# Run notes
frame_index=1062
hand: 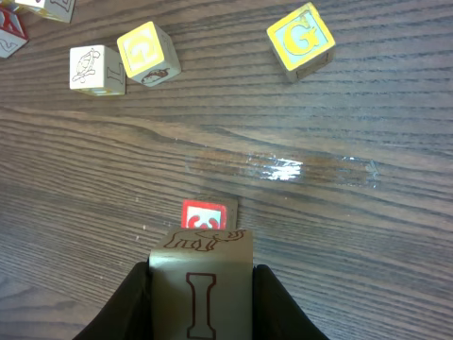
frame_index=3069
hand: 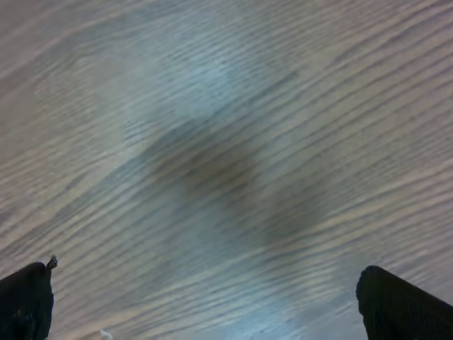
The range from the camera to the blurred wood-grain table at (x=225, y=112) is 24.5 cm.
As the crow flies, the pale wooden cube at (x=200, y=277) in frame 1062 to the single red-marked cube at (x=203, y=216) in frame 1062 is 10.9 cm.
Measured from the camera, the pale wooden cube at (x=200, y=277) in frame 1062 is 8.3 cm away.
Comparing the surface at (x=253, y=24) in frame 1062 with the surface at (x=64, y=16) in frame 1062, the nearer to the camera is the surface at (x=253, y=24) in frame 1062.
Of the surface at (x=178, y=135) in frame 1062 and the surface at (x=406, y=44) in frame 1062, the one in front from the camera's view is the surface at (x=406, y=44) in frame 1062.
